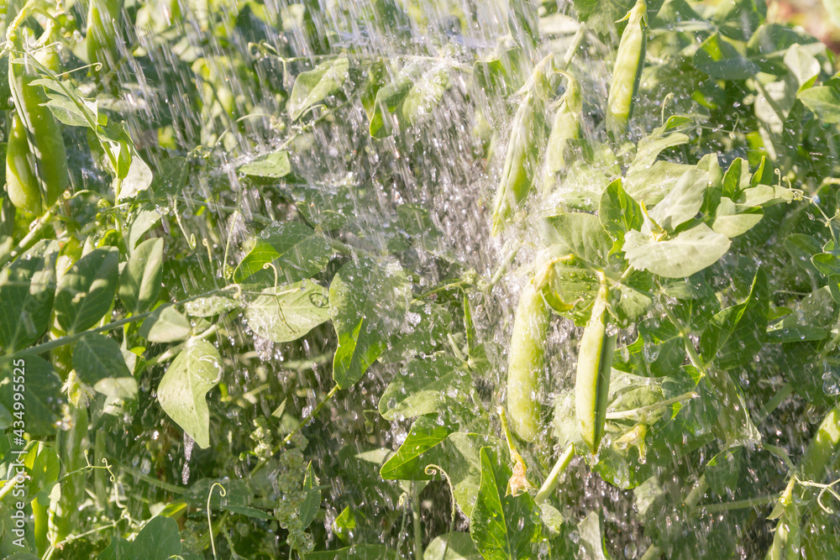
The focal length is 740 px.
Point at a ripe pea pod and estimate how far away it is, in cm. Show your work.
Position in the image: (34, 138)
Opposite edges: (14, 34), (38, 214)
Size in the image = sqrt((38 - 14)**2 + (214 - 34)**2) = 182 px
True size ~ 9.1 cm
Distance = focal length * true size / size in the image = 740 * 9.1 / 182 = 37.0 cm
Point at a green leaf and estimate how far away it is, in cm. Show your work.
Position in the image: (364, 314)
Opposite edges: (344, 388), (378, 262)
Size in the image = sqrt((378 - 344)**2 + (388 - 262)**2) = 131 px
True size ~ 5.7 cm
Distance = focal length * true size / size in the image = 740 * 5.7 / 131 = 32.2 cm
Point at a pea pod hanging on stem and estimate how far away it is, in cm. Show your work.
Position in the image: (595, 371)
Opposite edges: (590, 450), (601, 272)
Size in the image = sqrt((601 - 590)**2 + (450 - 272)**2) = 178 px
True size ~ 6.4 cm
Distance = focal length * true size / size in the image = 740 * 6.4 / 178 = 26.6 cm
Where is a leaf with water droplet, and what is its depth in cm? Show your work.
Position in the image: (191, 389)
Opposite edges: (187, 433), (196, 339)
Size in the image = sqrt((196 - 187)**2 + (433 - 339)**2) = 94 px
True size ~ 4.1 cm
Distance = focal length * true size / size in the image = 740 * 4.1 / 94 = 32.3 cm
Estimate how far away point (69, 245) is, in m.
0.385
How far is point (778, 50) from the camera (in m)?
0.420
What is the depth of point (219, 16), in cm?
46.4
